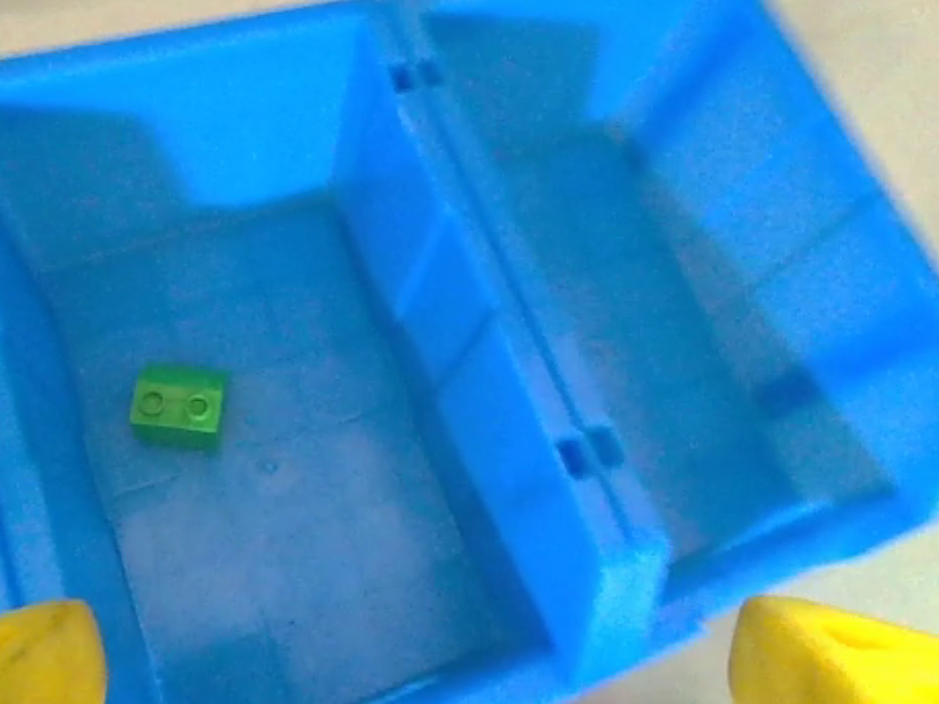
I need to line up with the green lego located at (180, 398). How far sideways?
left: 85 millimeters
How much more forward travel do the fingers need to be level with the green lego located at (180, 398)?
189 millimeters
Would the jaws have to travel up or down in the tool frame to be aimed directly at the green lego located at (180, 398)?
down
